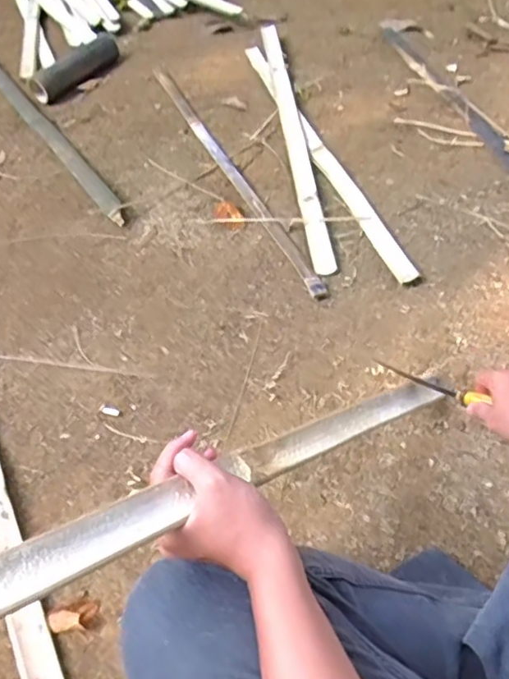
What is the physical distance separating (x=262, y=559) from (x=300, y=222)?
0.736 metres

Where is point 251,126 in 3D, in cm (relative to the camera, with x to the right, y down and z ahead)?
(-0.6, -47.5, 133.1)

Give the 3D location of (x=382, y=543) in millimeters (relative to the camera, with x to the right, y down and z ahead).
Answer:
(154, 244, 717)

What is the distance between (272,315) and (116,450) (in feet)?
1.020

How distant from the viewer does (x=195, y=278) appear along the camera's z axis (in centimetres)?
103.5

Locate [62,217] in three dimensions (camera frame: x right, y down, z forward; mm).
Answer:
(-371, -236, 1170)

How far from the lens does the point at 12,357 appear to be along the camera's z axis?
98.4 centimetres

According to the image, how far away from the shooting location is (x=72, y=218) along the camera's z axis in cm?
116.6

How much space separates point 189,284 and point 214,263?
62 mm

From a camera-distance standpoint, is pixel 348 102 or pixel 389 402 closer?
pixel 389 402

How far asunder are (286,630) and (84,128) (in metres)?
1.247

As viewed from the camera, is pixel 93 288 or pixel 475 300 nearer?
pixel 475 300

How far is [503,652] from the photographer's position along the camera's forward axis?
20.44 inches

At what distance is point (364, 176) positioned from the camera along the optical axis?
3.777ft

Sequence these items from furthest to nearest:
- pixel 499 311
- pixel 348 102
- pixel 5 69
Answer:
pixel 5 69
pixel 348 102
pixel 499 311

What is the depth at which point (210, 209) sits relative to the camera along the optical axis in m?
1.165

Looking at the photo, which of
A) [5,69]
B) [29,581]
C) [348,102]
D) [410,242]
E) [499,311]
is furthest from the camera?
[5,69]

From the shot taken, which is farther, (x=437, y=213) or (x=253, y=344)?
(x=437, y=213)

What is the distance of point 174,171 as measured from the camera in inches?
48.64

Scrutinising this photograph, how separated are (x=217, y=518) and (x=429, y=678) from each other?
9.13 inches

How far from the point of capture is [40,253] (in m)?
1.120

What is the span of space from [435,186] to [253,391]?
541mm

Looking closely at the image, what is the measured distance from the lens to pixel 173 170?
48.73 inches
